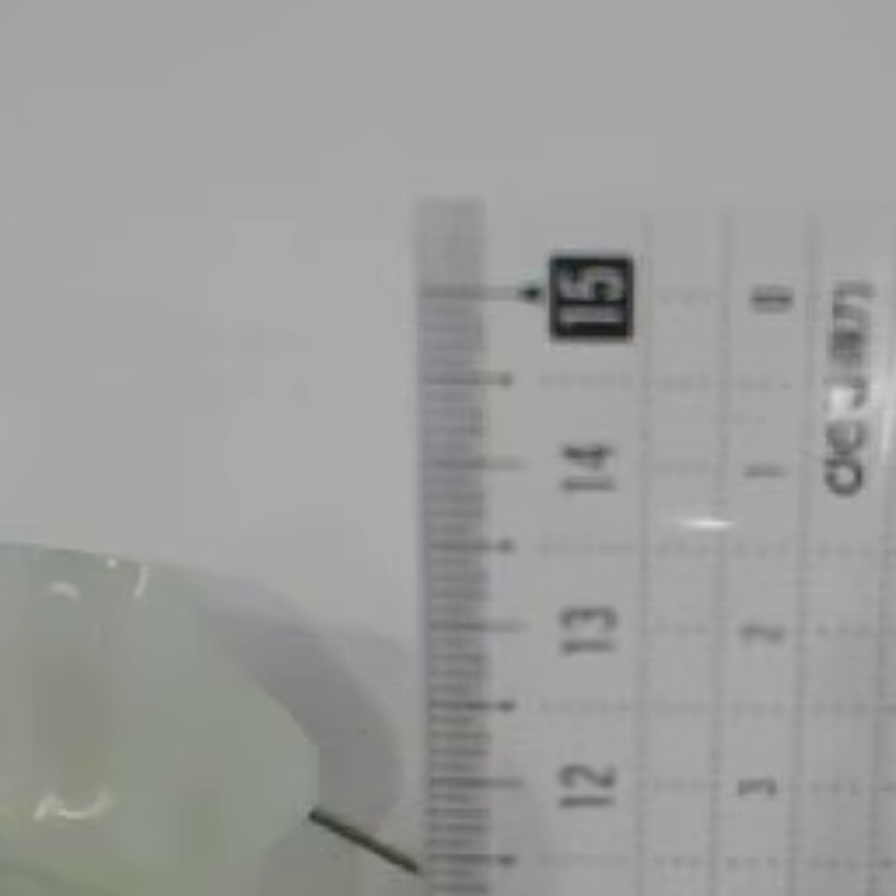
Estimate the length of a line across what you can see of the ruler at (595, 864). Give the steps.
Actual size ≈ 3.2 cm
Edge pixels: (425, 864), (890, 864)
Size in pixels = 890 - 425 = 465 px
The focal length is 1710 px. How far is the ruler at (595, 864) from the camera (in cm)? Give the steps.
Depth = focal length × actual size / size in pixels = 1710 × 3.2 / 465 = 11.8 cm
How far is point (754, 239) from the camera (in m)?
0.11
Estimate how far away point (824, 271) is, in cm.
10.8
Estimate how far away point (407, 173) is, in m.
0.60
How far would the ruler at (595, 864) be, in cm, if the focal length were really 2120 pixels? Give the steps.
Depth = focal length × actual size / size in pixels = 2120 × 3.2 / 465 = 14.6 cm
